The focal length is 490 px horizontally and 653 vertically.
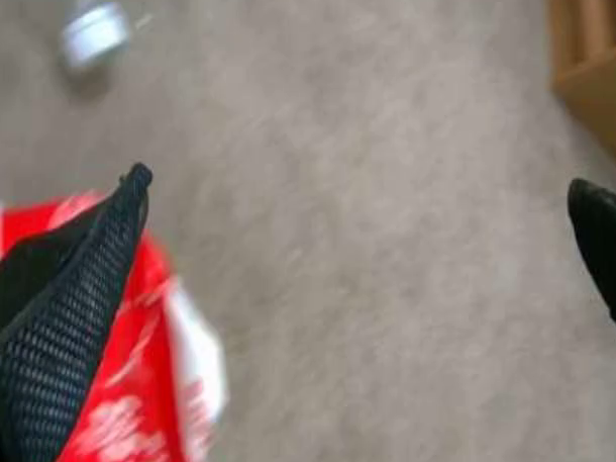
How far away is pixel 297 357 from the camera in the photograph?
0.376m

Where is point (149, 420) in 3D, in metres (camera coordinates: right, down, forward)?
(-0.078, 0.070, 0.247)

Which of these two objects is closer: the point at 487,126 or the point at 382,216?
the point at 382,216

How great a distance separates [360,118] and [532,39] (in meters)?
0.396

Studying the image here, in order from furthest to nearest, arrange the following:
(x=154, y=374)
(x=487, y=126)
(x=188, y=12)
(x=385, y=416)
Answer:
(x=487, y=126)
(x=385, y=416)
(x=188, y=12)
(x=154, y=374)

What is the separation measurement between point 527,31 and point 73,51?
627mm

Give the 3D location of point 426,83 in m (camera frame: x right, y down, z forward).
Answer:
(0.128, -0.120, 0.523)

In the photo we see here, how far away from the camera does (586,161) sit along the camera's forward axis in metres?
0.767

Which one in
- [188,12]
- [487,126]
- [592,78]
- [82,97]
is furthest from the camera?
[592,78]

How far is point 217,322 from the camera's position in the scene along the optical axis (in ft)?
1.117

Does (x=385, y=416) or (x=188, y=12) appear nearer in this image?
(x=188, y=12)

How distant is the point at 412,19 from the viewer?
52.3 cm

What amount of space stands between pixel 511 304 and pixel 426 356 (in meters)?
0.164

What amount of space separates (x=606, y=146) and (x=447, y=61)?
1.537ft

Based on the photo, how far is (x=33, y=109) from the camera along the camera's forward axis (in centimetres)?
28.6

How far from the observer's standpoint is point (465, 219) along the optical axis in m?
0.534

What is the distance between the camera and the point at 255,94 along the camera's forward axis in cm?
38.4

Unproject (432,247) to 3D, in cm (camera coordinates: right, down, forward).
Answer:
(12.6, 1.2, 49.3)

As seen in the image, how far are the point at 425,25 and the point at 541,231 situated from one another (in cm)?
26.5

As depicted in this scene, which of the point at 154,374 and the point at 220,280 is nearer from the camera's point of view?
the point at 154,374

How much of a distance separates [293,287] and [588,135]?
25.37 inches

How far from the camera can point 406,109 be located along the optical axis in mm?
496

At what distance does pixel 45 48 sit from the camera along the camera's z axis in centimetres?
29.3
